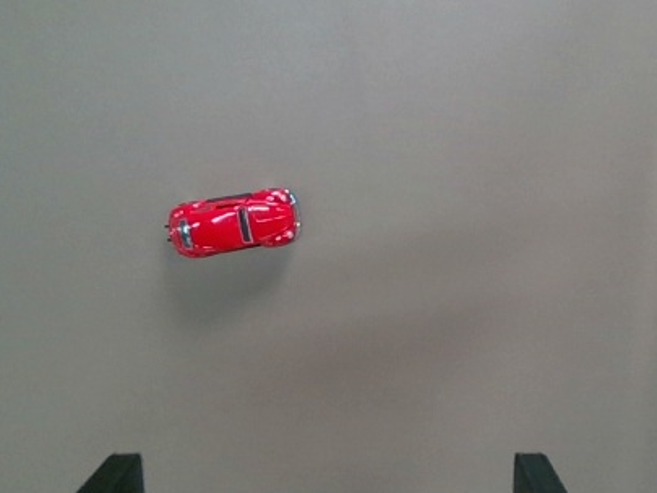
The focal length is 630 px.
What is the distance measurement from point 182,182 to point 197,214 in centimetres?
5.4

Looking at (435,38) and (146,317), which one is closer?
(435,38)

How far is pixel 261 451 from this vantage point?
0.608 m

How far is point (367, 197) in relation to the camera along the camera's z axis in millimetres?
550

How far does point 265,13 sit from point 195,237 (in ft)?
0.631

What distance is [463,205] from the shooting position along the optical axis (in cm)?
54.9

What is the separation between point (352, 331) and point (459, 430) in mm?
143

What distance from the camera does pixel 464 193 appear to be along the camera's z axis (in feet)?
1.792

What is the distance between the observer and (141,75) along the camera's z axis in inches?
21.00

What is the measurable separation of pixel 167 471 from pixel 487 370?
0.318 metres

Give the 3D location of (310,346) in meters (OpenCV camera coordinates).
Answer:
(-0.016, 0.092, 0.584)

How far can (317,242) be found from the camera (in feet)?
1.844

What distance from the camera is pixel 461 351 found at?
58.0 centimetres

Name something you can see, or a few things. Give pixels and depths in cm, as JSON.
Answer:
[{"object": "red beetle toy", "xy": [232, 222], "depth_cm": 51.2}]

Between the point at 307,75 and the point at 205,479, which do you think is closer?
the point at 307,75

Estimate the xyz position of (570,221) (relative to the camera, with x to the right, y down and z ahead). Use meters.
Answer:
(0.216, -0.022, 0.548)

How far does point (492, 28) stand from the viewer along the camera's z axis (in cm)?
51.1
